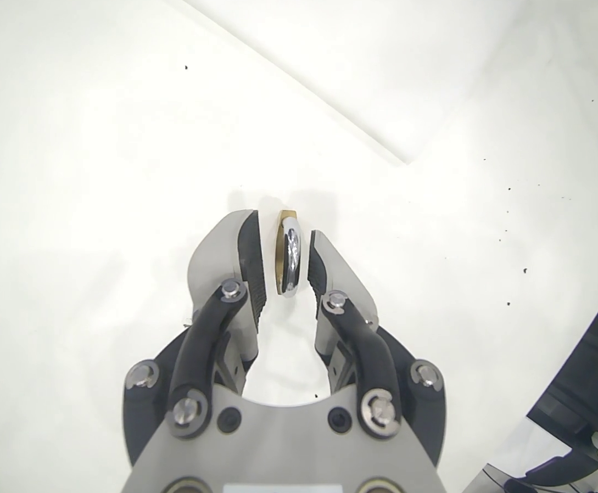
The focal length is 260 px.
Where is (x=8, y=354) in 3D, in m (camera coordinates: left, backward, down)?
(0.197, -0.158, 0.074)

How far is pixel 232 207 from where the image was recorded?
0.162 metres

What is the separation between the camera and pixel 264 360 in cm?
17.7

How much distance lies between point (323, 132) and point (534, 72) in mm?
159

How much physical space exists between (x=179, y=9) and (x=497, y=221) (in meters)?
0.249

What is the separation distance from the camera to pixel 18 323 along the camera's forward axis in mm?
157

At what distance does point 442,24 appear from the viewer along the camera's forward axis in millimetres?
160

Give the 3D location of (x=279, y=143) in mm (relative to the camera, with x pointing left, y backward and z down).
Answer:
(12, -161, -64)

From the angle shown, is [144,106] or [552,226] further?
[552,226]

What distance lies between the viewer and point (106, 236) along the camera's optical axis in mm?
157

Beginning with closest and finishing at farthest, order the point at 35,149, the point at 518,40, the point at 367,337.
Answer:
the point at 367,337, the point at 35,149, the point at 518,40

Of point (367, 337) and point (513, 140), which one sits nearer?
point (367, 337)

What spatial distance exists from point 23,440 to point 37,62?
0.260 meters

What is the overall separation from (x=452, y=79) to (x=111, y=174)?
226mm

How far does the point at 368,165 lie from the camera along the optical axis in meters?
0.168

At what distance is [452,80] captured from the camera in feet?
0.545

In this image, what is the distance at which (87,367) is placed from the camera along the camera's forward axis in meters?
0.165
